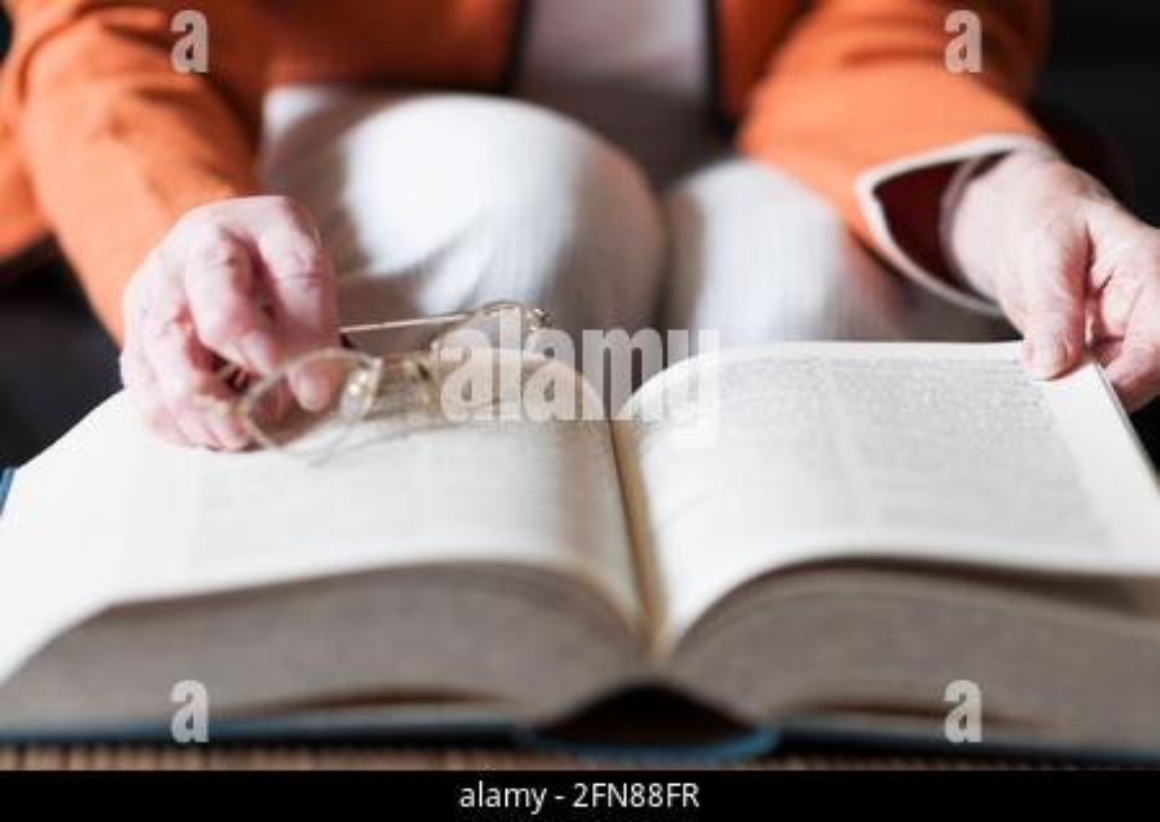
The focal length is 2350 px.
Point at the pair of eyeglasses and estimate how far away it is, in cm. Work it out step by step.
Position in the image: (372, 380)
Endpoints: (217, 413), (547, 318)
Size in pixels = √((547 - 217)² + (413 - 318)²) = 343 px
Actual size ≈ 13.0 cm
Distance = focal length · actual size / size in pixels = 2350 · 13.0 / 343 = 89.1 cm
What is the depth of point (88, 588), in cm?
81.5
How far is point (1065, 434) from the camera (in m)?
0.887
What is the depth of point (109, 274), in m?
1.003
